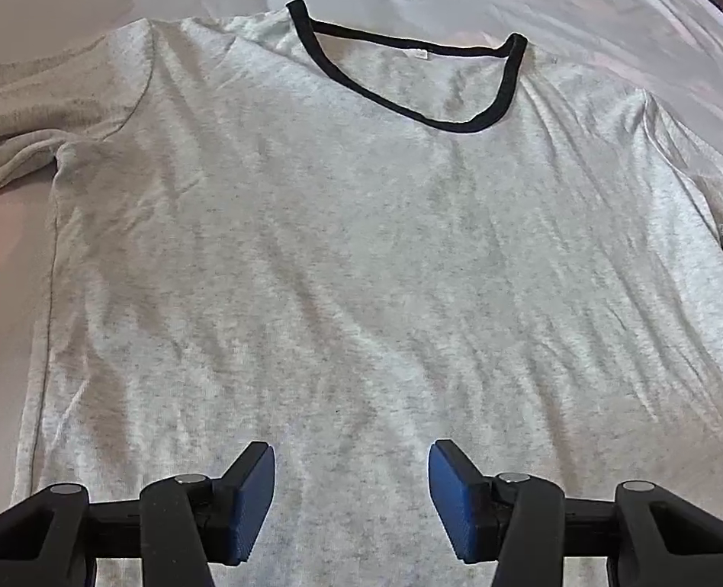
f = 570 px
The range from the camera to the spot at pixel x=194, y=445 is 21.5 cm.
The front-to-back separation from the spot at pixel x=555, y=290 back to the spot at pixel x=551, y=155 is 6.9 cm.
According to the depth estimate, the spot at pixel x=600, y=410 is 26.5 cm from the camera.
